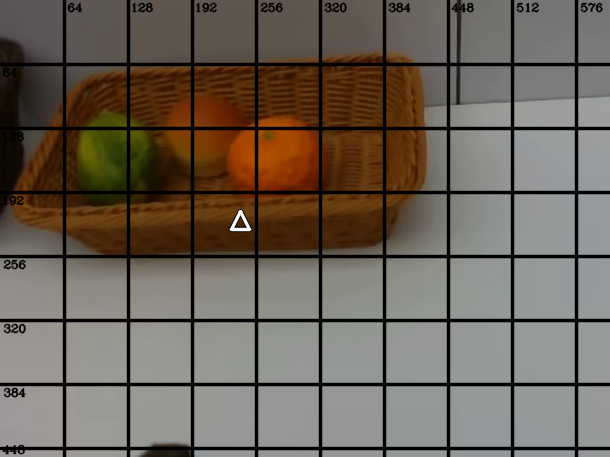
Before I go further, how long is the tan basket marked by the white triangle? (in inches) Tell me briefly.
Around 11.7 inches, longest side.
